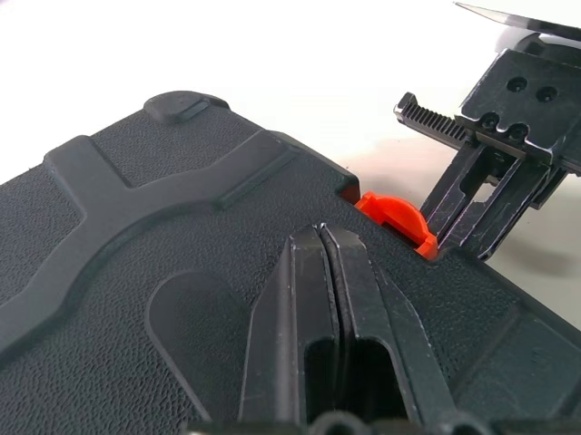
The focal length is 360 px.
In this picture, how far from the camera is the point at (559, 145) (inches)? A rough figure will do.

Estimated at 4 in.

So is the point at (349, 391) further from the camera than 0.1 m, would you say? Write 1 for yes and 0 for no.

0

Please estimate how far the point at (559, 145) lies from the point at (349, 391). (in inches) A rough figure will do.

~4 in

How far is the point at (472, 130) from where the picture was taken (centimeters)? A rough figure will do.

The depth is 13 cm.

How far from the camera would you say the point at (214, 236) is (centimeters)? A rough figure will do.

The point at (214, 236) sits about 12 cm away.

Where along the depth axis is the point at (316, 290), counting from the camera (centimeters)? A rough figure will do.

The point at (316, 290) sits about 7 cm away.

